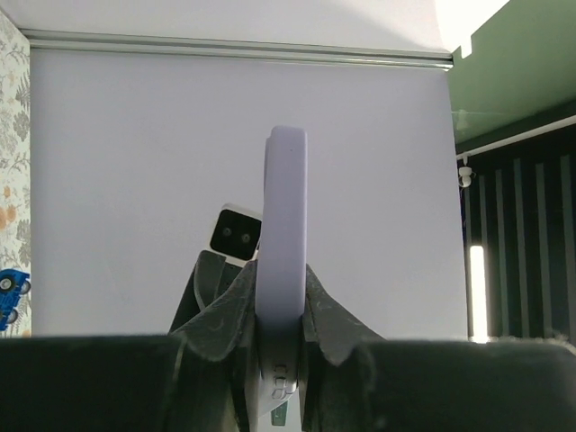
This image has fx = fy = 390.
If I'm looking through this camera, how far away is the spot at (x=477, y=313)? The depth is 260.1 cm.
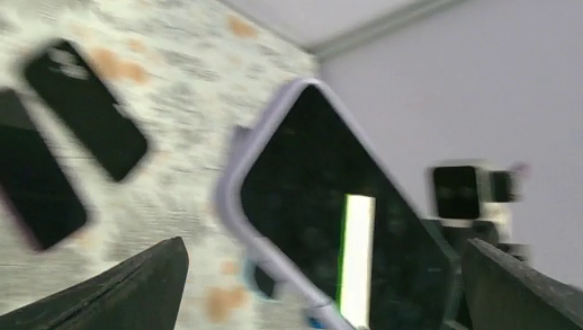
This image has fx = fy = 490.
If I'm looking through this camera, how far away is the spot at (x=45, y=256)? The depth is 45.3 cm.
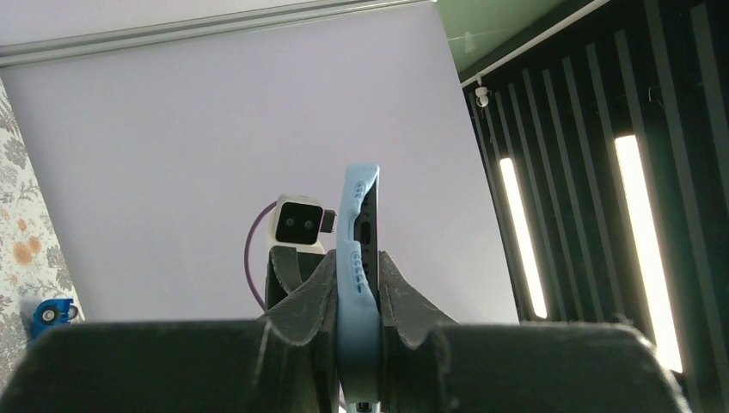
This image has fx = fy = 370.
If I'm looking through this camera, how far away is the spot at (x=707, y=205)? The depth is 152.7 cm.
